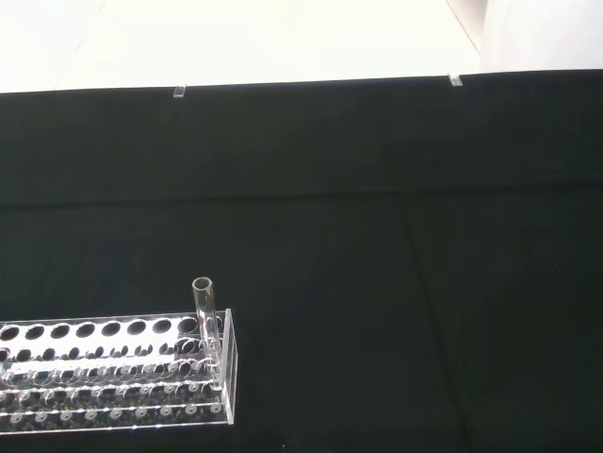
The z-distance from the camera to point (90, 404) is 54.2 cm.
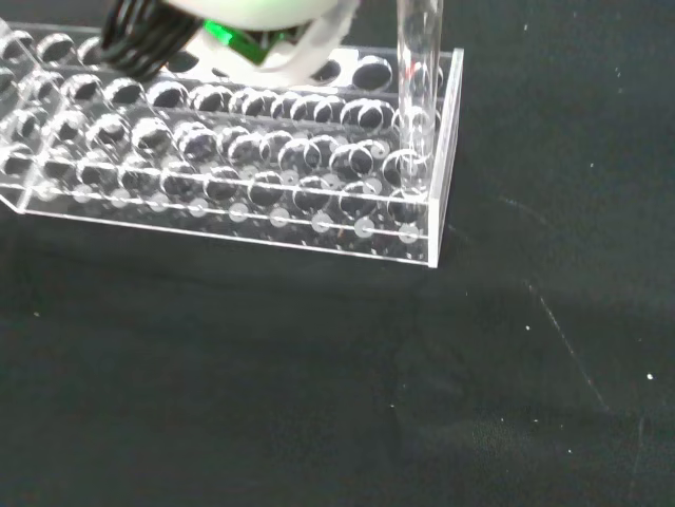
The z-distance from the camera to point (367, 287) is 33.1 cm.
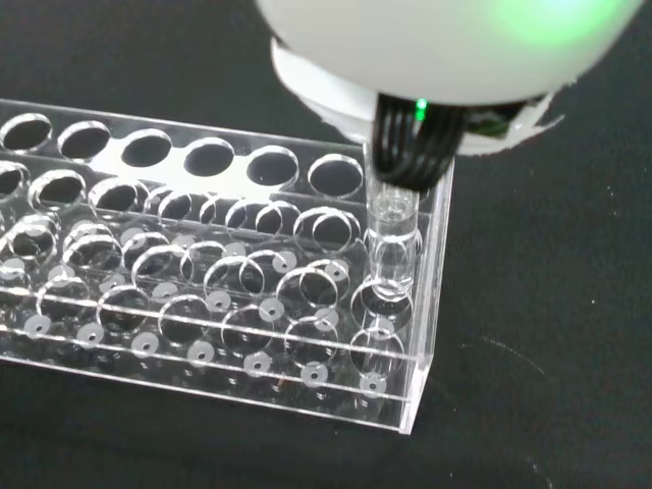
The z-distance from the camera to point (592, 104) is 33.7 cm.
